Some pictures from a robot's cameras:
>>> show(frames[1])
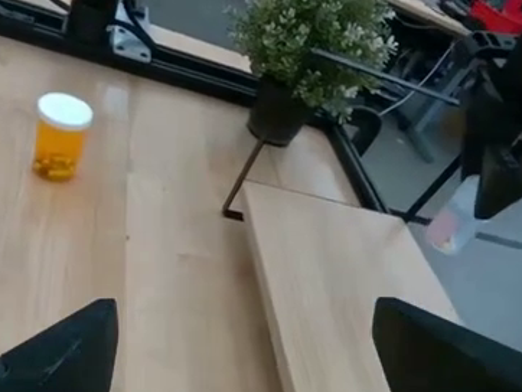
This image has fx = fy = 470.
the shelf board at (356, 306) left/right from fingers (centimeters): right: 11.7
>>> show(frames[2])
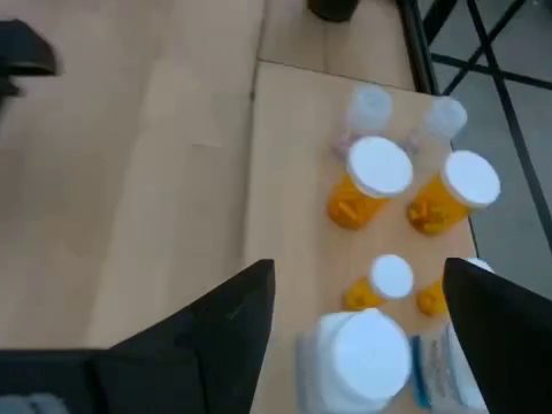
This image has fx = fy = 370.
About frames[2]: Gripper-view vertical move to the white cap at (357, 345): down
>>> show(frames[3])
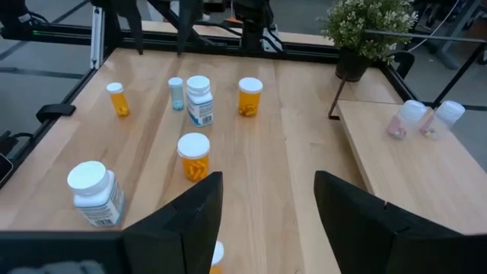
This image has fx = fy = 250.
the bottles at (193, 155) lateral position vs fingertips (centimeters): left: 7.9
